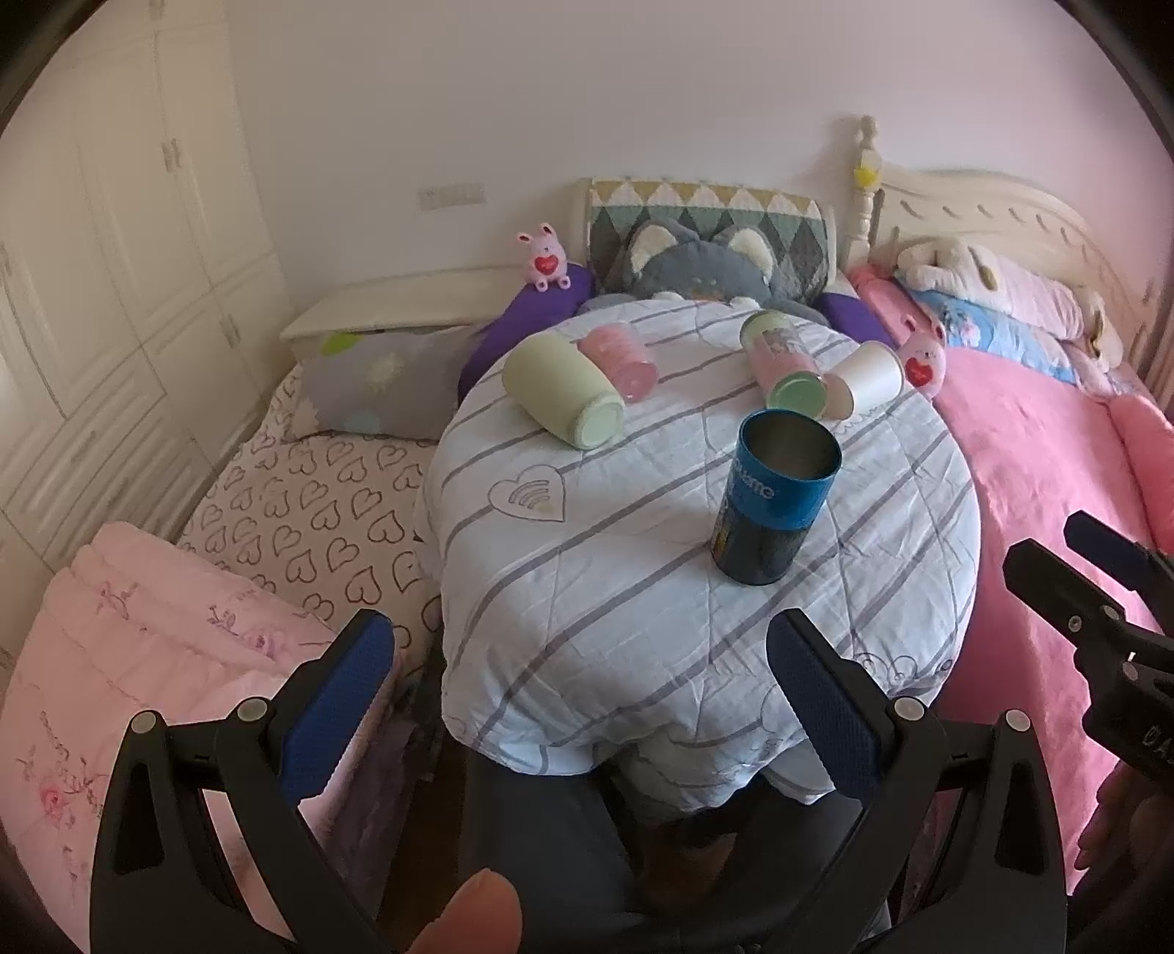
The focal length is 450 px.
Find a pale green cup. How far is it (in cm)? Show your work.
Location: (563, 393)
Endpoints: (518, 344), (608, 440)
Size in pixels = sqrt((608 - 518)**2 + (440 - 344)**2) = 132 px
Real size ~ 12.3 cm
Distance from the camera = focal length * real size / size in pixels = 450 * 12.3 / 132 = 41.9 cm
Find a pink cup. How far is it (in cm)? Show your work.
Location: (621, 360)
Endpoints: (595, 327), (652, 390)
Size in pixels = sqrt((652 - 595)**2 + (390 - 327)**2) = 85 px
Real size ~ 8.6 cm
Distance from the camera = focal length * real size / size in pixels = 450 * 8.6 / 85 = 45.5 cm
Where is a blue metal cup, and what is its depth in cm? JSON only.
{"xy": [773, 497], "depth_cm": 24.0}
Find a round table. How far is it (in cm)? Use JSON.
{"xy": [661, 624], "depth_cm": 28.7}
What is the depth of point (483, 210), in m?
1.304
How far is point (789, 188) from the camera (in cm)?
102.9
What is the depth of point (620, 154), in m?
1.085
